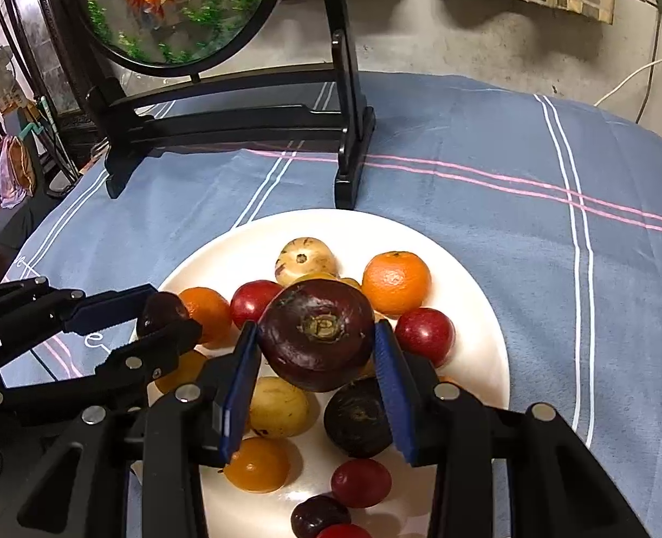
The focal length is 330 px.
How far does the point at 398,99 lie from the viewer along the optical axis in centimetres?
38.2

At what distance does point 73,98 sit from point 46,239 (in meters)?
1.265

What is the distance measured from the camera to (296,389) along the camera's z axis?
0.180 meters

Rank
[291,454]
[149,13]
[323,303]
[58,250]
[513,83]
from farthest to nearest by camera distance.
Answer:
[513,83]
[58,250]
[149,13]
[291,454]
[323,303]

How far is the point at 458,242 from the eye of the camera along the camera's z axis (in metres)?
0.247

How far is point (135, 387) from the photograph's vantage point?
3.93 inches

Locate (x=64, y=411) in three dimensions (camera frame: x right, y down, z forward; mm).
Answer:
(-88, 50, 77)

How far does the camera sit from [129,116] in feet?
1.247

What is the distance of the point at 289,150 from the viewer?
0.367 m

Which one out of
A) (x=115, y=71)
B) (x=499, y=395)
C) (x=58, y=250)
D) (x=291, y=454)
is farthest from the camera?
(x=115, y=71)

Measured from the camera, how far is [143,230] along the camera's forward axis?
0.328 m

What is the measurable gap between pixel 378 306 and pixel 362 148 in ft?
0.609

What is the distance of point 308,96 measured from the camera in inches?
16.83

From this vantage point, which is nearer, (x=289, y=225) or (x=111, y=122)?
(x=289, y=225)

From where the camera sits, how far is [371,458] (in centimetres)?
17.4

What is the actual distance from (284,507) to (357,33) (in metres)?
1.024

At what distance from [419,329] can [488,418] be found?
0.118 metres

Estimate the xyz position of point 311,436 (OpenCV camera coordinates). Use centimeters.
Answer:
(-1.1, 10.5, 18.9)

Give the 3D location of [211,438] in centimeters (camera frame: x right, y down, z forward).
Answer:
(-2.7, 3.9, 6.6)

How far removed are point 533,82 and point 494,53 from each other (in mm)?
137

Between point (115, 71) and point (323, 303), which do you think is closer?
point (323, 303)

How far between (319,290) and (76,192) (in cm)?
50.4

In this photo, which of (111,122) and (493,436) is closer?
(493,436)
